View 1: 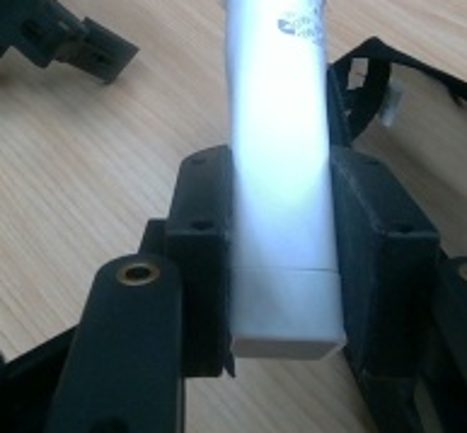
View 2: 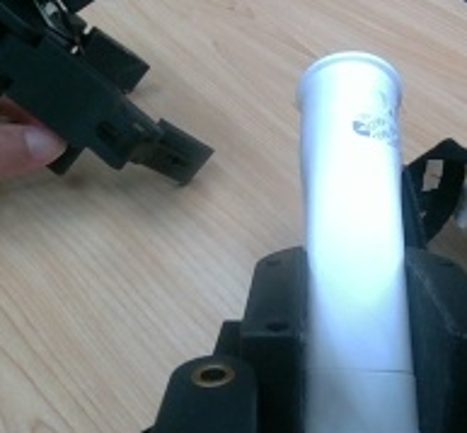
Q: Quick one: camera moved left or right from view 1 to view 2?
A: left
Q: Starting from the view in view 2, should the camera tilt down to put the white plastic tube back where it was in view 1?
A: yes
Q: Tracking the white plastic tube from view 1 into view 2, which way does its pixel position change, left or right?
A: right
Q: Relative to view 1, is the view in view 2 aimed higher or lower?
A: higher
